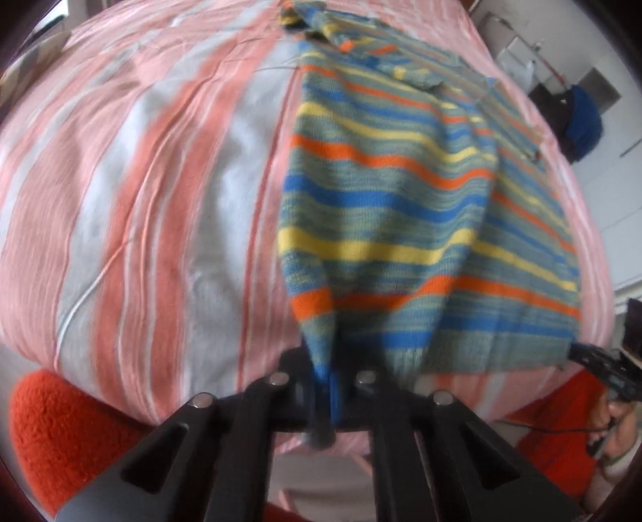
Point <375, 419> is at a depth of 6.1 cm.
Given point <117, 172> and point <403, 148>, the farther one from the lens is point <403, 148>.
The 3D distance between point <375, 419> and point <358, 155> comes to 11.9 cm.
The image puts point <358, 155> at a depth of 12.1 cm.
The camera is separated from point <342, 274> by 10.7 cm.
